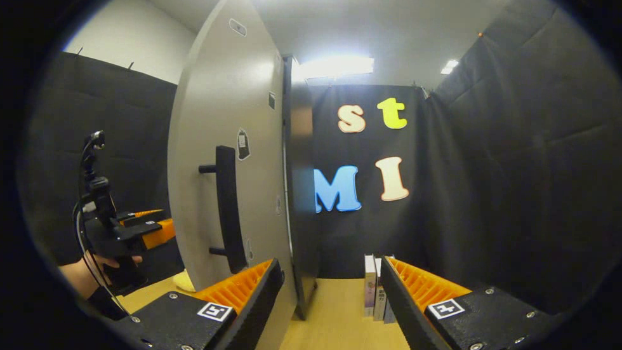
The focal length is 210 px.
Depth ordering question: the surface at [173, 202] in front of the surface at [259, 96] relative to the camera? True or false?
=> True
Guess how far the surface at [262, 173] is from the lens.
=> 13.2 inches
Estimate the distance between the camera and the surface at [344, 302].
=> 23.5 inches
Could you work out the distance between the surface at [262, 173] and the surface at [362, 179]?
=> 30.9 inches
